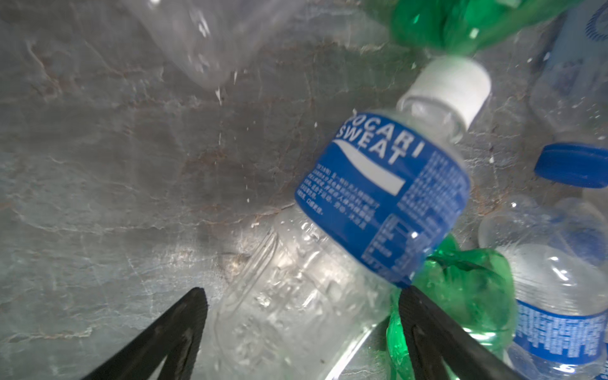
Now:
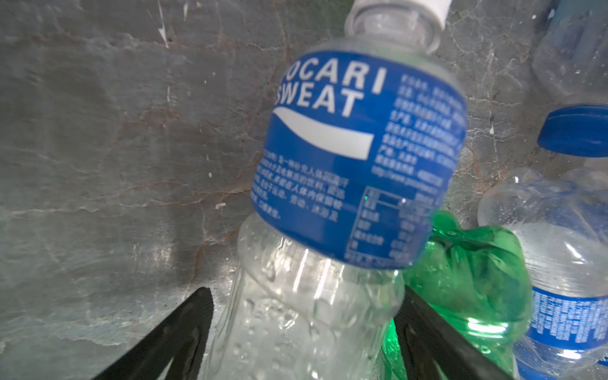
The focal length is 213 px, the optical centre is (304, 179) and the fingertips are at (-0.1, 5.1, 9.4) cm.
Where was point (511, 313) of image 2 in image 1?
[496, 325]
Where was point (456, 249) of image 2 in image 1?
[452, 268]
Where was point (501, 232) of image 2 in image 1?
[494, 255]
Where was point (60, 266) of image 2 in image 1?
[134, 270]
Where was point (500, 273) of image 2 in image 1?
[488, 291]
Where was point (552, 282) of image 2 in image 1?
[543, 300]
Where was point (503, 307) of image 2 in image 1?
[488, 319]
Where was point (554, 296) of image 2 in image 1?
[545, 313]
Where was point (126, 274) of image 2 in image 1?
[181, 278]
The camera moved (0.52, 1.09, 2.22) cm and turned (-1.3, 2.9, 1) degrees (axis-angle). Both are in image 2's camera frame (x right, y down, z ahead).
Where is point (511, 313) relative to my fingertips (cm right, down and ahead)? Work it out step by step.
Same point in image 1: (496, 325)
Lens distortion: small
Corrected for the turn = (496, 325) rotated by (1.3, -2.9, -1) degrees = (477, 309)
Disparity in x = 477 - 511 = -34 px
Pixels from centre = 477 - 304 = 173 px
Depth = (focal length * move right - pixels from centre * move ahead) / disparity = (213 * 0.52 - 173 * 2.22) / (-34) = (110.76 - 384.06) / (-34) = -273.3 / (-34) = 8.0 cm
Right of the camera ~ 7.8 cm
Down from the camera ~ 4.7 cm
Offset = (right, down, depth) - fingertips = (7.8, 4.7, 8.0) - (-0.1, 5.1, 9.4) = (7.9, -0.4, -1.4) cm
Between the fingers? no
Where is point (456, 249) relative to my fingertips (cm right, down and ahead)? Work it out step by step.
Same point in image 1: (452, 268)
Lens distortion: small
Corrected for the turn = (452, 268) rotated by (1.3, -2.9, -1) degrees = (437, 257)
Disparity in x = 437 - 456 = -19 px
Pixels from centre = 437 - 304 = 133 px
Depth = (focal length * move right - pixels from centre * move ahead) / disparity = (213 * 0.52 - 133 * 2.22) / (-19) = (110.76 - 295.26) / (-19) = -184.5 / (-19) = 9.7 cm
Right of the camera ~ 7.0 cm
Down from the camera ~ 3.0 cm
Offset = (right, down, depth) - fingertips = (7.0, 3.0, 9.7) - (-0.1, 5.1, 9.4) = (7.1, -2.1, 0.3) cm
Between the fingers? no
